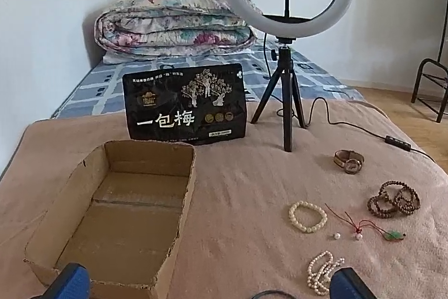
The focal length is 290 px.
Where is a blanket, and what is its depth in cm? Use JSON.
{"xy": [180, 20], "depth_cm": 111.0}
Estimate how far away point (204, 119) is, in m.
0.56
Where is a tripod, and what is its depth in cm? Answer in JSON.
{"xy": [284, 71], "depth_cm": 52.9}
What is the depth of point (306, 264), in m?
0.35
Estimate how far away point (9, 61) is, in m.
0.52
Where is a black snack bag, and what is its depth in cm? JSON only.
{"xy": [187, 103], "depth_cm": 54.9}
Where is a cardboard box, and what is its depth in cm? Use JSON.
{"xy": [117, 218], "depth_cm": 41.0}
